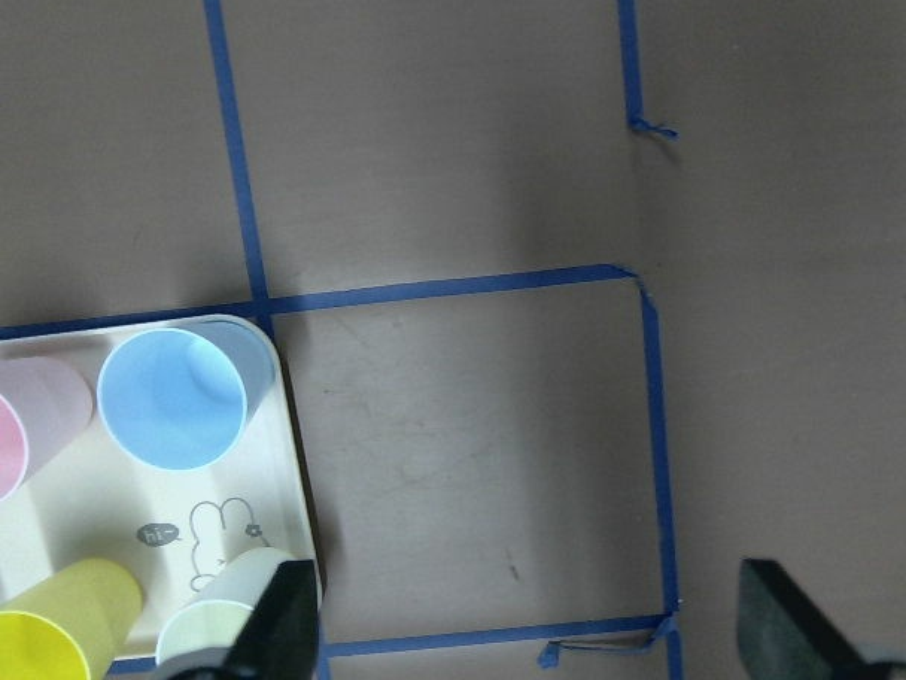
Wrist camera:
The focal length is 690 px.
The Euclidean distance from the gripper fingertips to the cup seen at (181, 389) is 32.7 cm.
